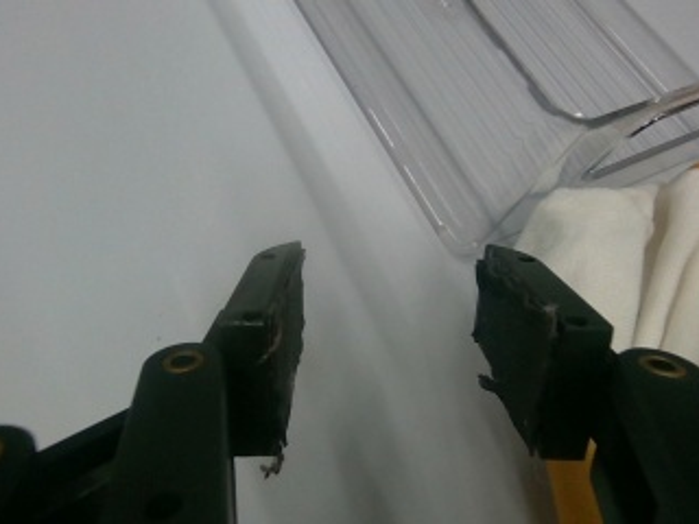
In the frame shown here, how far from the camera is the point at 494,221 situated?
194mm

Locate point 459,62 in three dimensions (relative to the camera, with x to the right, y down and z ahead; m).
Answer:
(0.053, -0.097, 0.230)

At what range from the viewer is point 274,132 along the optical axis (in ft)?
0.650

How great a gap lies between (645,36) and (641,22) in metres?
0.010

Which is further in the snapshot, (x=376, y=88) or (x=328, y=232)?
(x=376, y=88)

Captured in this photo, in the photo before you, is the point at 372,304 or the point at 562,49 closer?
the point at 372,304

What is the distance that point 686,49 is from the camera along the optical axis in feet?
0.859

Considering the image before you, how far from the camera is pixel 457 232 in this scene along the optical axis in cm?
18.9

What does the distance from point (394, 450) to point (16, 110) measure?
19.2 cm

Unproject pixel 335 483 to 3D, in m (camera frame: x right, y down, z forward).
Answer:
(-0.004, 0.069, 0.148)

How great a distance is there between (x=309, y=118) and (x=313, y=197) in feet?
0.129

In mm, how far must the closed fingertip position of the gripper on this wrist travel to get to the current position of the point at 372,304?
62

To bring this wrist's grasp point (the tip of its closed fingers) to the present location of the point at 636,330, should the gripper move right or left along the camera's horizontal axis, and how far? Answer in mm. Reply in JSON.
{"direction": "right", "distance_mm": 72}

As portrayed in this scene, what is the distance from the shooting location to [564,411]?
0.255ft

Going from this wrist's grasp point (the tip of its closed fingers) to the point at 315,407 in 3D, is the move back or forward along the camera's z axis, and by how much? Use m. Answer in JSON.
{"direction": "forward", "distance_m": 0.044}

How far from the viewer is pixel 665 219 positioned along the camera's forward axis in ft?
0.473

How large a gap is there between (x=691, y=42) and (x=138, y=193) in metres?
0.300

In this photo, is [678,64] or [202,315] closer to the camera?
[202,315]

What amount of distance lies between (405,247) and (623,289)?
7.8 centimetres

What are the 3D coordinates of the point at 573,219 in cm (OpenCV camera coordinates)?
(6.5, -1.2, 13.9)

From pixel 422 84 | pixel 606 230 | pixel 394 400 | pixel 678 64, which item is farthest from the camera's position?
pixel 678 64

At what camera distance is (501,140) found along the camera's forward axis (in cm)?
21.2

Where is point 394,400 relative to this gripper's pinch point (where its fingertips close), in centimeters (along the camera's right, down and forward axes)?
(0.8, 3.9, 4.9)

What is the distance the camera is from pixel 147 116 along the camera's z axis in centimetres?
19.2

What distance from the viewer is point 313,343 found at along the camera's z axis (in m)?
0.164

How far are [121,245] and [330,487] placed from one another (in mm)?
110

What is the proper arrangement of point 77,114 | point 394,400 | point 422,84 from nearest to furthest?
point 394,400 < point 77,114 < point 422,84
